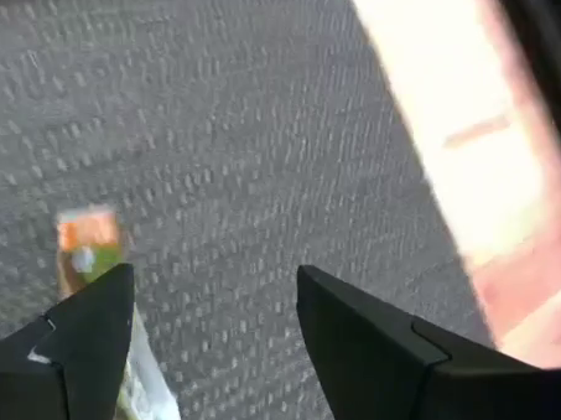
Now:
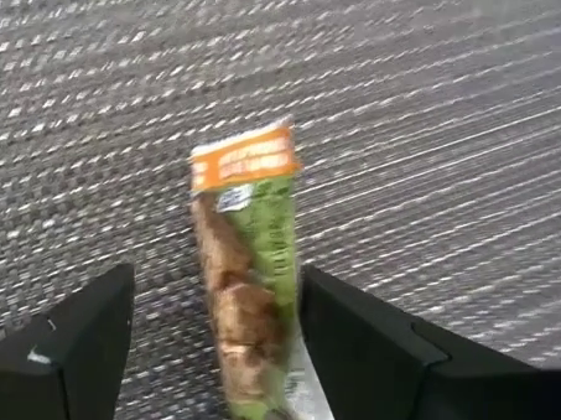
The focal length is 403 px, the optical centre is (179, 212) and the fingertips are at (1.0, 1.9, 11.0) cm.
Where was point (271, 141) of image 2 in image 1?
[104, 220]
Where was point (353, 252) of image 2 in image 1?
[163, 298]
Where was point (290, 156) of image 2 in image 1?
[115, 232]
